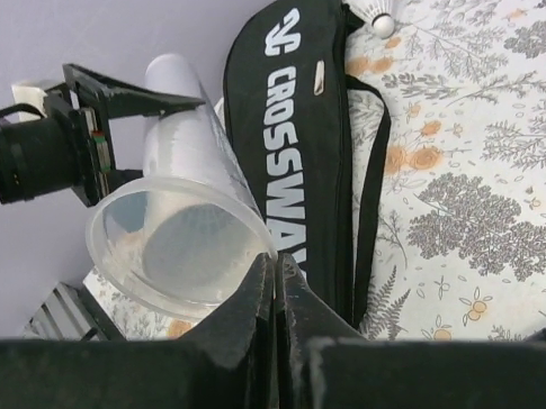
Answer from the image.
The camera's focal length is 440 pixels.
> Please compute the straight-line distance between the spot at [499, 8] and the spot at [536, 181].
A) 12 cm
B) 25 cm
C) 5 cm
D) 2 cm
B
> What distance is there between the spot at [393, 188] and the spot at [387, 151]?
A) 3 cm
B) 5 cm
B
> Range to the spot at [499, 8]?
A) 50 cm
B) 73 cm
A
> Please report the distance between the lens and the spot at [289, 166].
A) 55 cm
B) 31 cm
C) 17 cm
D) 96 cm
A
> What's the length of the vector from the spot at [279, 103] to the spot at [527, 235]?
A) 26 cm
B) 37 cm
B
> How far from the camera would you say the spot at [527, 235] is?
A) 62 cm
B) 113 cm
C) 34 cm
D) 19 cm
C
> From this vantage point, how far off is the spot at [279, 103]?
A) 254 cm
B) 125 cm
C) 61 cm
D) 30 cm
C
> What's the depth of the spot at [387, 151] in this frame?
A) 92 cm
B) 25 cm
C) 48 cm
D) 178 cm
C
